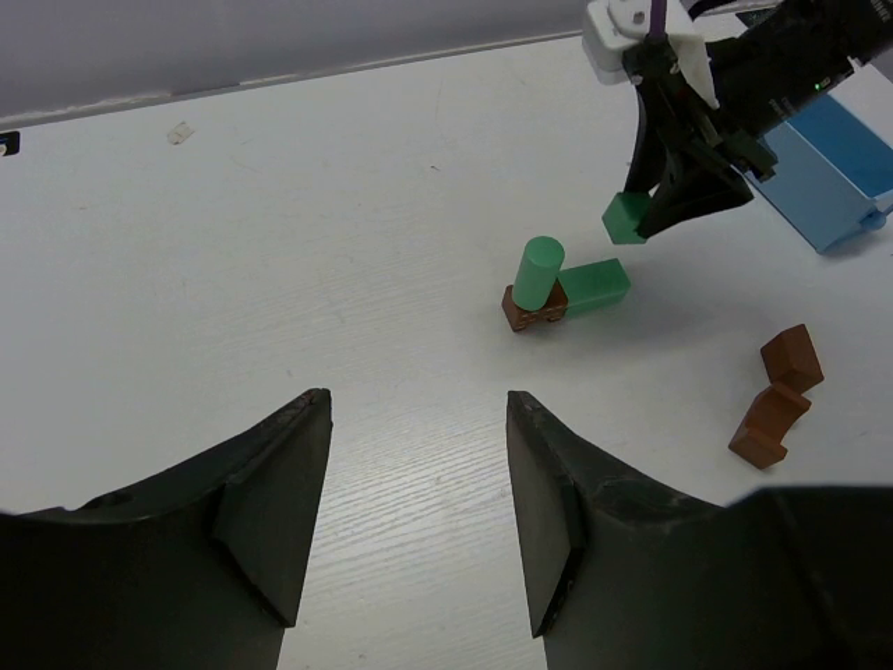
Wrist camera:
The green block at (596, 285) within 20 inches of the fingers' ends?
yes
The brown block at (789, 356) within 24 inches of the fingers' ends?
yes
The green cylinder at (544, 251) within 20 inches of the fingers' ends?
yes
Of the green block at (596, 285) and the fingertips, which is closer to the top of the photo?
the green block at (596, 285)
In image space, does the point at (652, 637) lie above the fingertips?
no
